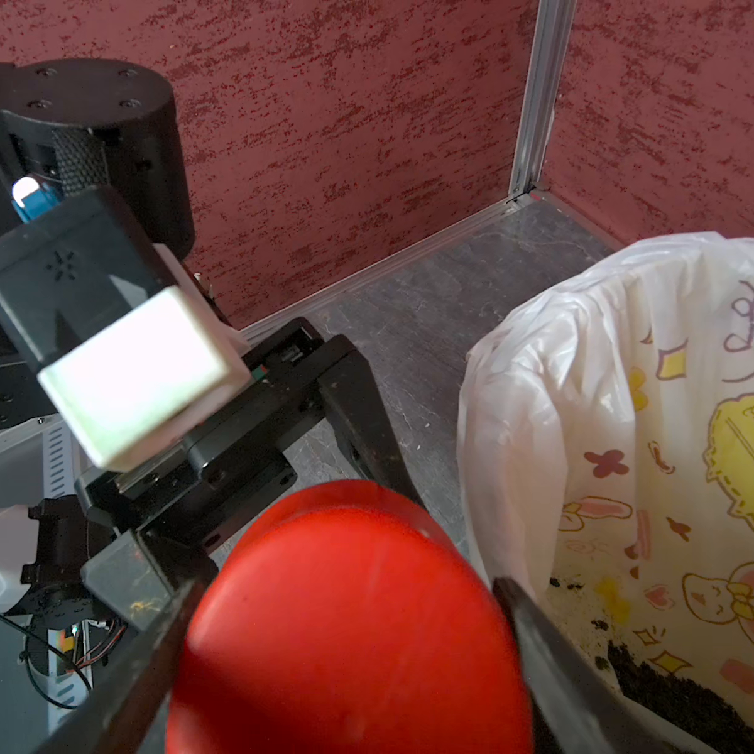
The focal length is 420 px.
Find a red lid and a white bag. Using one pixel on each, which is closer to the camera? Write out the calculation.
Red lid: pixel (352, 648), depth: about 7.1 cm
White bag: pixel (708, 415), depth: about 24.1 cm
Comparison: 7.1 < 24.1
Closer to the camera: red lid
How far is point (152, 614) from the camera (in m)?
0.126
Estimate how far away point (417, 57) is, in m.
0.534
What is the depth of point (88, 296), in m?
0.078
